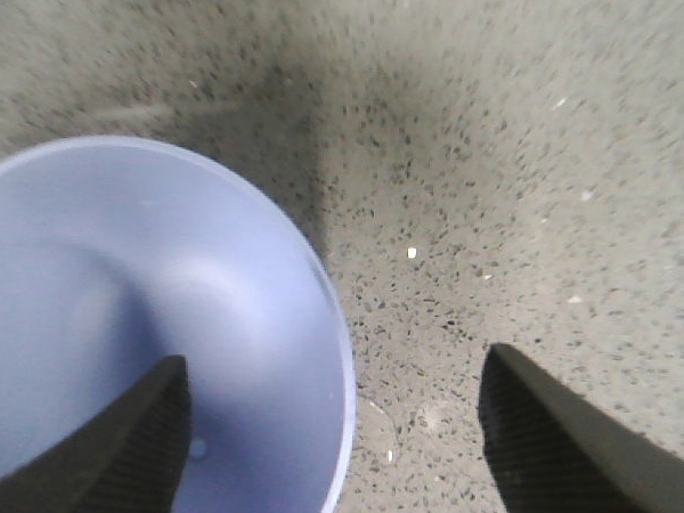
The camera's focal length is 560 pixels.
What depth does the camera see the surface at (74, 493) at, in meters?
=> Its depth is about 0.07m.
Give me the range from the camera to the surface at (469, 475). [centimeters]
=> Approximately 22cm.
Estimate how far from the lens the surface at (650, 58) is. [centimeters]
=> Around 22cm.
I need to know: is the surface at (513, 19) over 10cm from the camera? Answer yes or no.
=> Yes
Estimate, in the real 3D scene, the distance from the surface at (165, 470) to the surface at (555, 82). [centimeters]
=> Looks like 20cm.
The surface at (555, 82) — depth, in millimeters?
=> I'd estimate 224mm.
